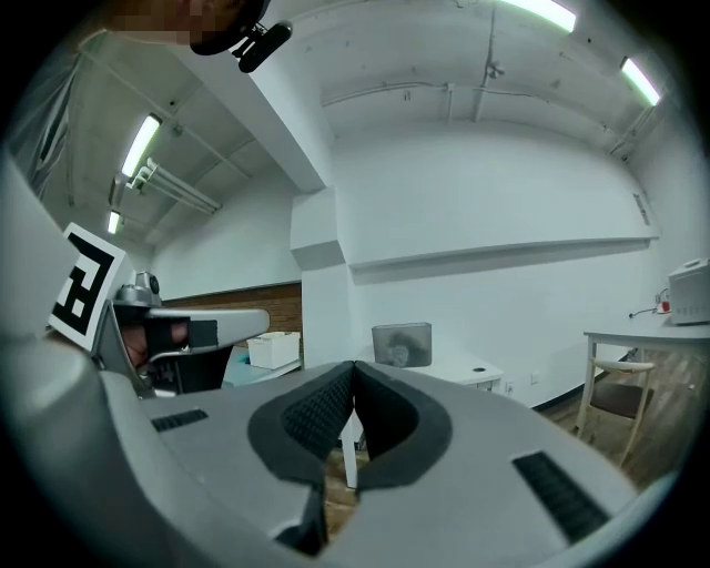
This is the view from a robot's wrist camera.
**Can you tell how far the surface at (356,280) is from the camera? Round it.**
136 cm

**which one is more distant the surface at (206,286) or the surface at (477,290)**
the surface at (206,286)

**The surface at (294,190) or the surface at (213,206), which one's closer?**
the surface at (294,190)

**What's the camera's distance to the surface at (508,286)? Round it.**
103 cm

